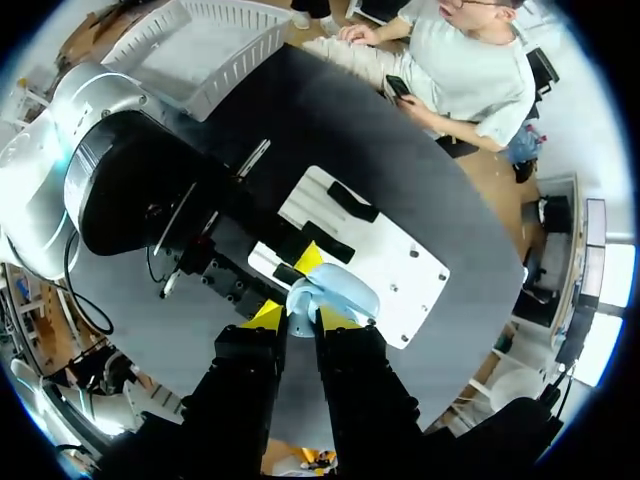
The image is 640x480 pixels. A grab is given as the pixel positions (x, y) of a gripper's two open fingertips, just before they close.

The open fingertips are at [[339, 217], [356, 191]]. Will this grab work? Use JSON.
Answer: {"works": true}

